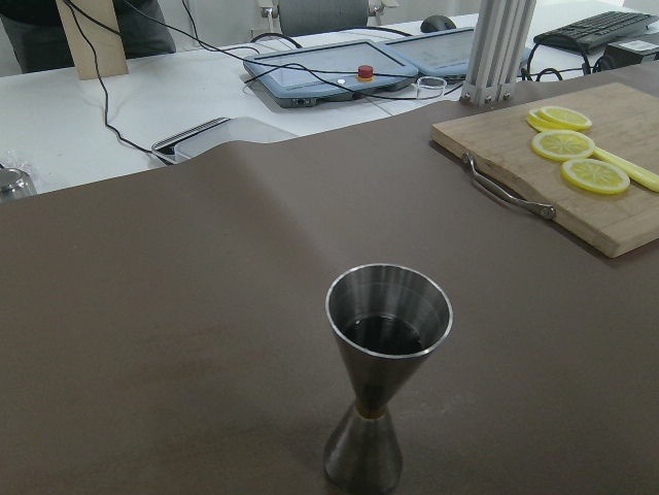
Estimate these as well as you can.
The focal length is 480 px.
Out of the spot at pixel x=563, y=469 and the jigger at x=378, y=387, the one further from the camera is the spot at pixel x=563, y=469.
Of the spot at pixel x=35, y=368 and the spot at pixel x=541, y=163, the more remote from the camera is the spot at pixel x=541, y=163.
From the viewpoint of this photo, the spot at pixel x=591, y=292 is 13.9 inches away.
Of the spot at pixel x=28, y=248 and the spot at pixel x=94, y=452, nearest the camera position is the spot at pixel x=94, y=452.
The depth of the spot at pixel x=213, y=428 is 10.4 inches.
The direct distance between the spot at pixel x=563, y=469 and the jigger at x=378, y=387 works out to 5.2 inches.
